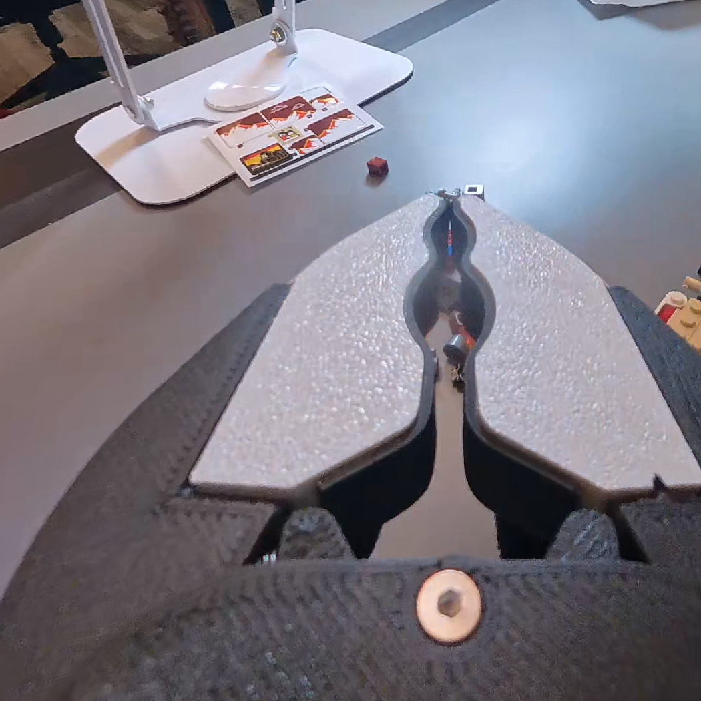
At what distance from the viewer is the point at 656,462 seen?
0.07 metres

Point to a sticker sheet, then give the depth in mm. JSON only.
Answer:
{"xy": [294, 135], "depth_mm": 359}

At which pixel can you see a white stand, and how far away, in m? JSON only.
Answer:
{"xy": [242, 97], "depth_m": 0.391}

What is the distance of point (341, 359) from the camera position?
0.278 feet

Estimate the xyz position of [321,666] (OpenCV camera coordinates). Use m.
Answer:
(-0.001, 0.026, 0.054)

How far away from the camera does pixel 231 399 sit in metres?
0.08

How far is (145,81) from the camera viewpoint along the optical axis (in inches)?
18.72

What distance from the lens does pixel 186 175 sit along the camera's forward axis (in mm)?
356

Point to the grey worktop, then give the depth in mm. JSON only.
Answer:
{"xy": [575, 83], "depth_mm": 327}

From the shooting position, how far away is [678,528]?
0.196 feet

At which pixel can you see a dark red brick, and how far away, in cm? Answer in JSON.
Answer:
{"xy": [377, 167], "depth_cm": 30.9}

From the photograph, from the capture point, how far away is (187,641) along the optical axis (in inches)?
2.25

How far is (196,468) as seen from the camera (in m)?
0.07
